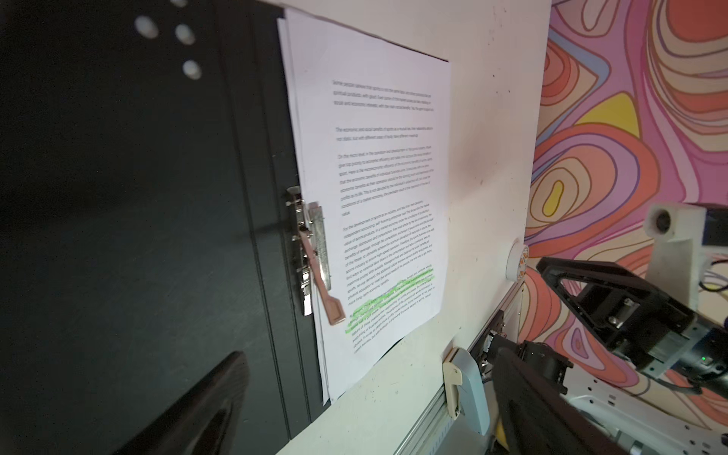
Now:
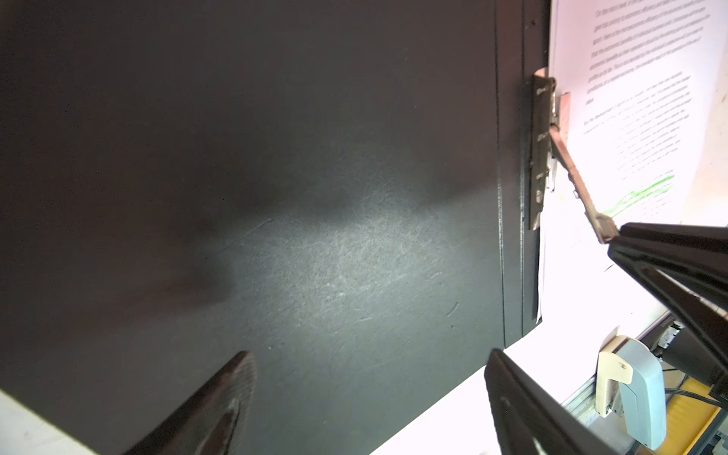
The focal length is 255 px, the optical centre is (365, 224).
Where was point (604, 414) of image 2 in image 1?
[455, 417]
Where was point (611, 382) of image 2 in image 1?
[453, 387]
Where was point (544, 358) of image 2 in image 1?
[397, 376]
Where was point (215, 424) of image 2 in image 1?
on the gripper
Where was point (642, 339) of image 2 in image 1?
[472, 348]
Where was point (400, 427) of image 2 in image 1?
out of view
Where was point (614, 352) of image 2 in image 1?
[450, 361]
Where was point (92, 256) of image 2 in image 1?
out of view
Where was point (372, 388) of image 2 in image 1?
hidden
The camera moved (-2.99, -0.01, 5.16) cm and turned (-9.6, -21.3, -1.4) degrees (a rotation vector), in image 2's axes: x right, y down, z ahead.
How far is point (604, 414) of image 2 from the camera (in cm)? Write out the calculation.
Match in image 1: (455, 417)
Lens distortion: small, but non-square pixels can throw off triangulation
Estimated depth: about 39.2 cm
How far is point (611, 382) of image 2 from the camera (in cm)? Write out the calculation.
Match in image 1: (453, 387)
Lens distortion: small, but non-square pixels can throw off triangulation
Estimated depth: about 35.7 cm
